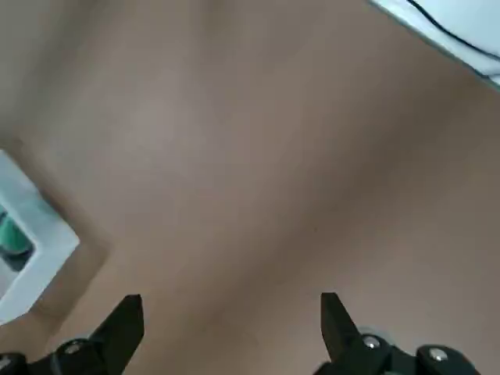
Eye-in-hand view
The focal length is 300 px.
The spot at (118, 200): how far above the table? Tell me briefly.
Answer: The spot at (118, 200) is 0.000 m above the table.
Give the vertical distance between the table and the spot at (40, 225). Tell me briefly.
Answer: The spot at (40, 225) is 0.056 m above the table.
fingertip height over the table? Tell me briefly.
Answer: The tool tip's height over the table is 0.337 m.
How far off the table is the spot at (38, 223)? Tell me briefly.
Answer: Measured up from the table, the spot at (38, 223) is at 0.058 m.
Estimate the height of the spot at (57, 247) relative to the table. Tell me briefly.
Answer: Relative to the table, the height of the spot at (57, 247) is 0.050 m.
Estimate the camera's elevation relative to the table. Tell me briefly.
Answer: The camera is 0.482 m above the table.
